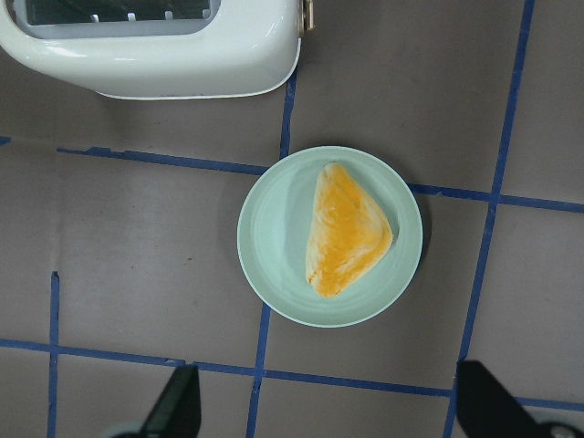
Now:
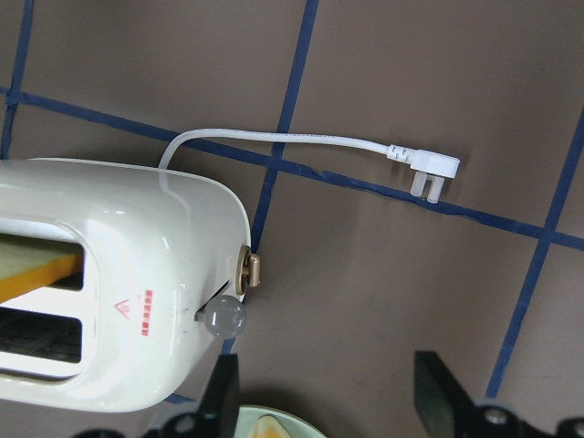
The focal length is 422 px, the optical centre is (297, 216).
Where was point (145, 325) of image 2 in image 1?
out of view
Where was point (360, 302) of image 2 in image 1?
[394, 52]
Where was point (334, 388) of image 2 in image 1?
[382, 133]
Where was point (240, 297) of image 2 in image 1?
[299, 44]
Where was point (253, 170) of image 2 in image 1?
out of view
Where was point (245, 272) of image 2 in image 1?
[304, 15]
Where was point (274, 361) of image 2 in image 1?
[329, 118]
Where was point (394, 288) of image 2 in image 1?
[421, 35]
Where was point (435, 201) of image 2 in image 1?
out of view
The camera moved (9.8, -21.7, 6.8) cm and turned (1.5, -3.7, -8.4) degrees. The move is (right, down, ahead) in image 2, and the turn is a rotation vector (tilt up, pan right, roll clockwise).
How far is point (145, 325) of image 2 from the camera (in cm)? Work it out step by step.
Match in image 1: out of view, so can't triangulate
Depth ≈ 21.7 cm
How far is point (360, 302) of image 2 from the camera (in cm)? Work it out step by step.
Match in image 1: (394, 52)
Lens distortion: small
With the camera's turn undone = (394, 52) rotated by (-1.5, 3.7, 8.4) degrees = (445, 80)
Parallax in y = 80 − 302 = -222 px
Pixels from centre = 80 − 216 = -136 px
Depth = (focal length × move down − pixels from centre × move ahead) ÷ parallax = (422 × (-21.7) − (-136) × 6.8) ÷ (-222) = (-9157.4 − (-924.8)) ÷ (-222) = -8232.6 ÷ (-222) = 37.1 cm
